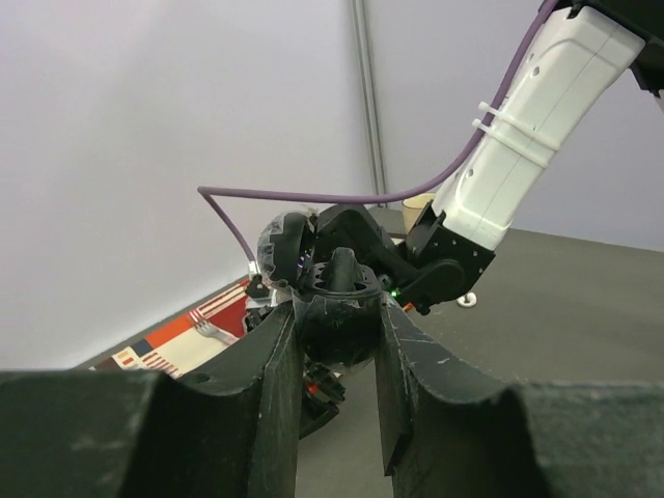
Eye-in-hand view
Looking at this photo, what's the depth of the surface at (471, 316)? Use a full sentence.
In this image, the depth of the surface at (471, 316) is roughly 22.8 inches.

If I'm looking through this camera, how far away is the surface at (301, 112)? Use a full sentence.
In camera coordinates, the surface at (301, 112) has a depth of 34.6 inches.

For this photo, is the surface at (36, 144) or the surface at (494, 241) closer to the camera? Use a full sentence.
Of the surface at (36, 144) and the surface at (494, 241), nearest the camera position is the surface at (494, 241).

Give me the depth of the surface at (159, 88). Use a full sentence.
The estimated depth of the surface at (159, 88) from the camera is 26.1 inches.

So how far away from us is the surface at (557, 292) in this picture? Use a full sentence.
The camera is separated from the surface at (557, 292) by 23.6 inches.

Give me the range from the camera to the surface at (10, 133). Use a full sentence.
Measured from the camera, the surface at (10, 133) is 21.2 inches away.

